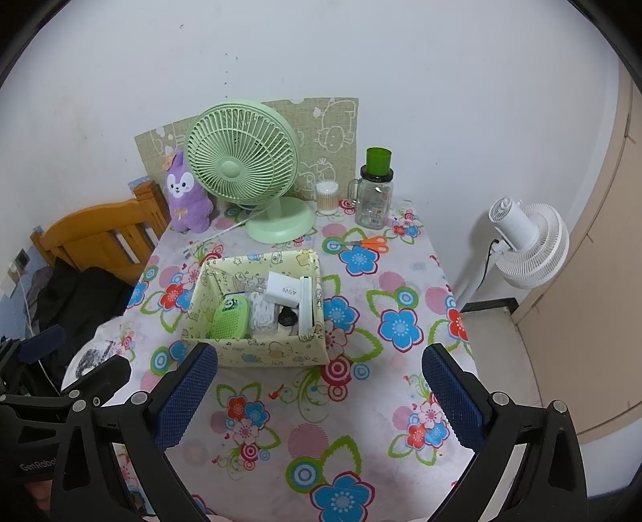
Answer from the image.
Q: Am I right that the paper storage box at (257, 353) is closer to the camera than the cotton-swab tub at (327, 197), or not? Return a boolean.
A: true
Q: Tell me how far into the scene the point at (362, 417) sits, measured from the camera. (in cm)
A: 31.0cm
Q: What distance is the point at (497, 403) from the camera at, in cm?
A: 5.9cm
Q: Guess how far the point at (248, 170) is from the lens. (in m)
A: 0.369m
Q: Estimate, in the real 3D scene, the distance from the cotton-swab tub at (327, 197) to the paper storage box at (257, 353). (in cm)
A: 40.7cm
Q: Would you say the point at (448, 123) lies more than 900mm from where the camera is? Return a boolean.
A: false
